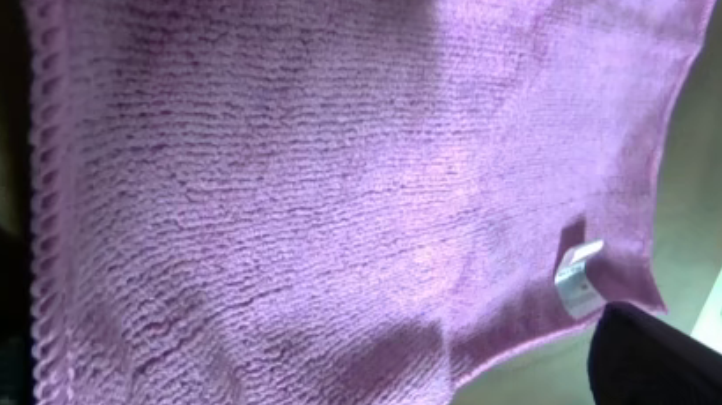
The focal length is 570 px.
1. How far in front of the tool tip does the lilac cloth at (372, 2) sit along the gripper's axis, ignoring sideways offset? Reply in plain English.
The gripper's remaining advance to be level with the lilac cloth at (372, 2) is 54 mm.
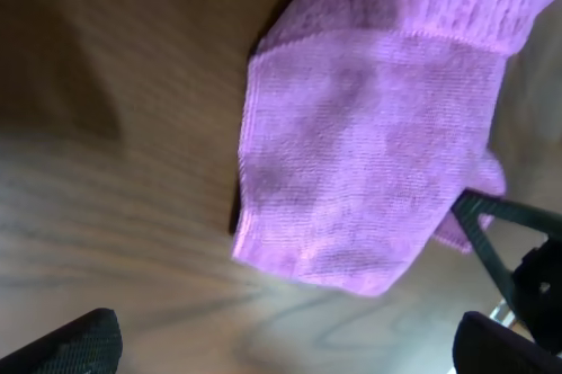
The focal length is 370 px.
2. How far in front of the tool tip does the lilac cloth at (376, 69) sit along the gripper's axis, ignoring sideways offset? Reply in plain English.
The gripper's remaining advance to be level with the lilac cloth at (376, 69) is 112 mm.
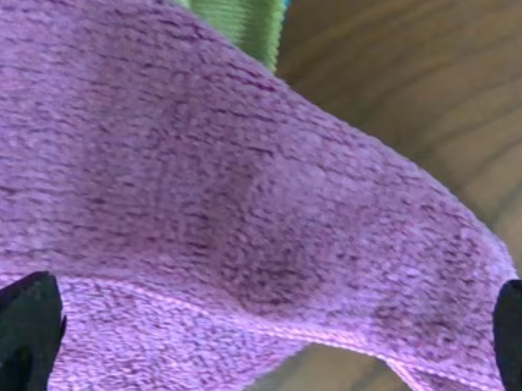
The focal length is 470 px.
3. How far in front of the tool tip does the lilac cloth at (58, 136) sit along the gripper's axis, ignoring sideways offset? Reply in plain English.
The gripper's remaining advance to be level with the lilac cloth at (58, 136) is 36 mm.
